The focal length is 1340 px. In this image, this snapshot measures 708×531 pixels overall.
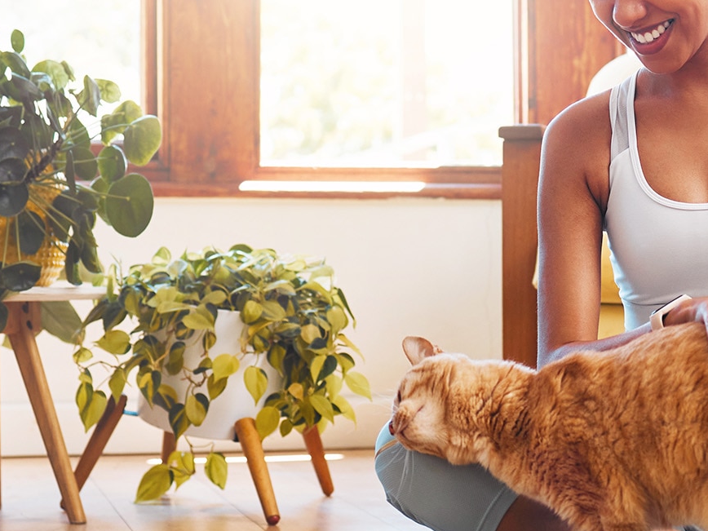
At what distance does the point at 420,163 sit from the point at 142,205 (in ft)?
4.83

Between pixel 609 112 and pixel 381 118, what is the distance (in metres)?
2.10

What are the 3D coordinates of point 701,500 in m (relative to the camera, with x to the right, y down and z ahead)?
(0.30, 0.21, 1.21)

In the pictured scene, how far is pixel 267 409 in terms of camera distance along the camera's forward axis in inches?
93.6

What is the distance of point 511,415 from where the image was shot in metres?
1.31

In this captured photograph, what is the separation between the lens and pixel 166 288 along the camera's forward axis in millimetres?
2343

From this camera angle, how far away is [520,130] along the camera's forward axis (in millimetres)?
2477

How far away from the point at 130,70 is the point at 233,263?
1.22m

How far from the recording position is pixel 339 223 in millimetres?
3557

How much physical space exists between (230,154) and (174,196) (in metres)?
0.19

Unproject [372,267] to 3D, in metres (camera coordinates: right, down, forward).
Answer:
(0.05, 0.00, 3.58)

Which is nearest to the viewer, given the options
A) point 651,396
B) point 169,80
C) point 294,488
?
point 651,396

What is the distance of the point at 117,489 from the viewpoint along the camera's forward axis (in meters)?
2.73

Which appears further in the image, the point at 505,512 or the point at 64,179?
the point at 64,179

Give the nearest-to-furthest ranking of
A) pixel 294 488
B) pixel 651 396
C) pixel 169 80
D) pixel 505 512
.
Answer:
1. pixel 651 396
2. pixel 505 512
3. pixel 294 488
4. pixel 169 80

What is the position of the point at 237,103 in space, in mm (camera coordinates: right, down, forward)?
(-305, -424, 3487)

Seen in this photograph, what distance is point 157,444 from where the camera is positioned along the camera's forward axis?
3352 mm

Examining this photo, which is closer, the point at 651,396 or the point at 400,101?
the point at 651,396

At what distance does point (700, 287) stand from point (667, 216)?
0.27 ft

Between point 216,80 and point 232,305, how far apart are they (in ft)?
4.00

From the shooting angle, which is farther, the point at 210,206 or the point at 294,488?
the point at 210,206

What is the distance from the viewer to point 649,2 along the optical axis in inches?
56.2

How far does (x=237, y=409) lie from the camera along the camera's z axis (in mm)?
2392
